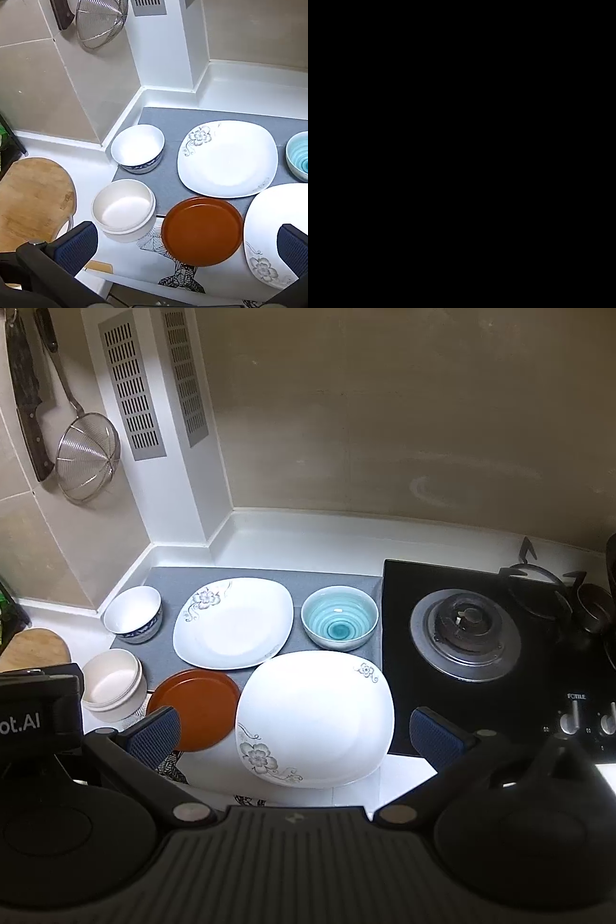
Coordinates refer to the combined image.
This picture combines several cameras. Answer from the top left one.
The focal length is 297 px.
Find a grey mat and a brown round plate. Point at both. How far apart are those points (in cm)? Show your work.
Grey mat: at (167, 118), depth ≈ 73.3 cm
Brown round plate: at (201, 230), depth ≈ 52.7 cm
Difference in the image plane ≈ 24.4 cm
Depth difference = 73.3 − 52.7 = 20.6 cm
Distance = √(difference in the image plane² + depth difference²) = √(24.4² + 20.6²) = 31.9 cm
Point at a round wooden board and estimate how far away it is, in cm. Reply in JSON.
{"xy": [22, 200], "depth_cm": 61.8}
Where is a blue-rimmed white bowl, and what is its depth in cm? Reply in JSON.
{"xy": [138, 148], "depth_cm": 64.0}
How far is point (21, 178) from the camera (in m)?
0.666
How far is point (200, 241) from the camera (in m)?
0.514
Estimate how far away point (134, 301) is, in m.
0.477
